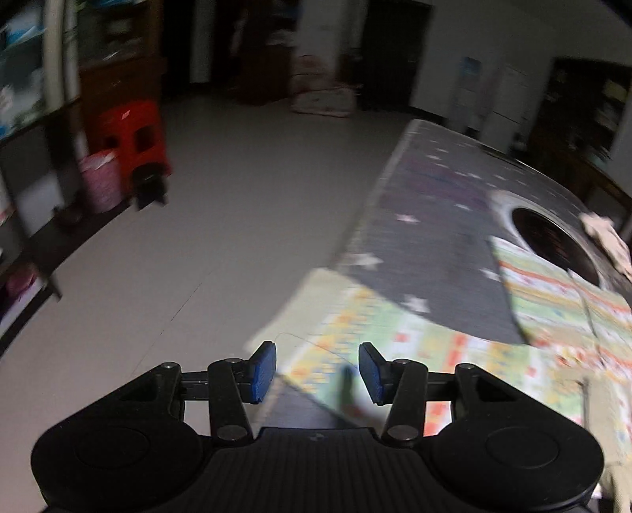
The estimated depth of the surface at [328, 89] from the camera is 2838 mm.
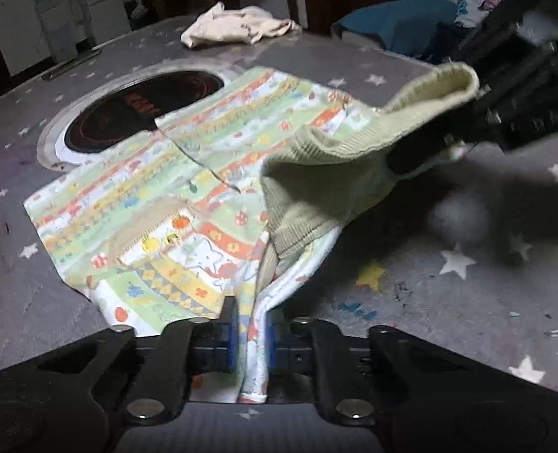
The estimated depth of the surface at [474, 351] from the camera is 170 mm.
